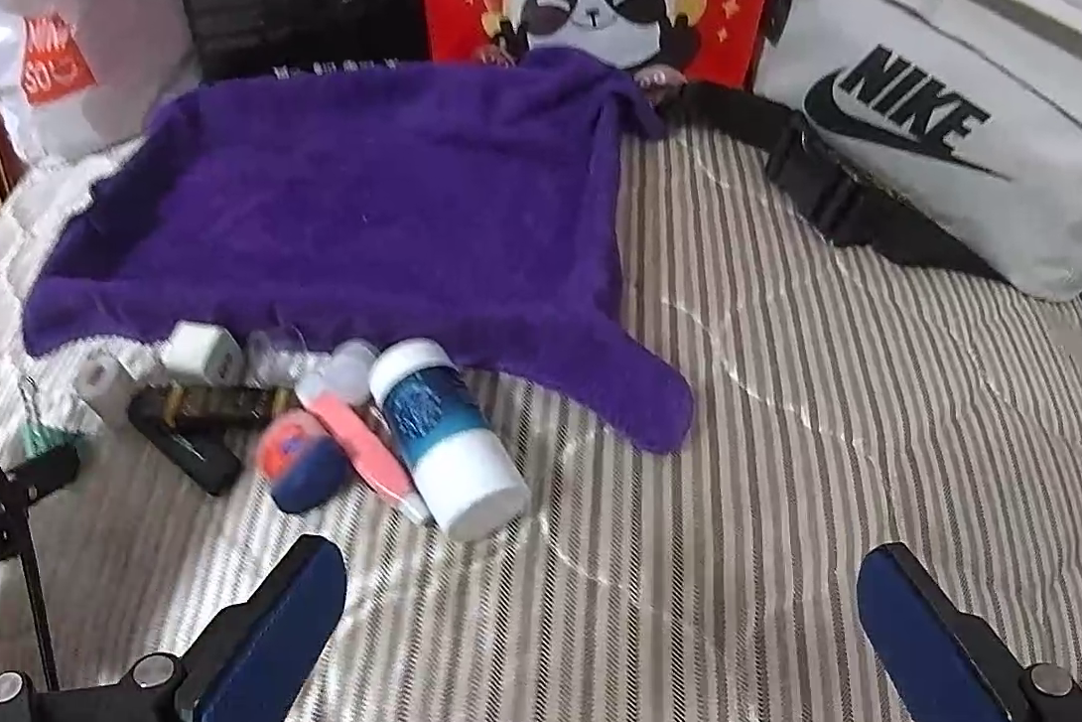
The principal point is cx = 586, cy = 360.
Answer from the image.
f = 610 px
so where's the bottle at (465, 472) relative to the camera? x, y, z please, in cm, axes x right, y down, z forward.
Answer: -4.8, 3.6, 20.9
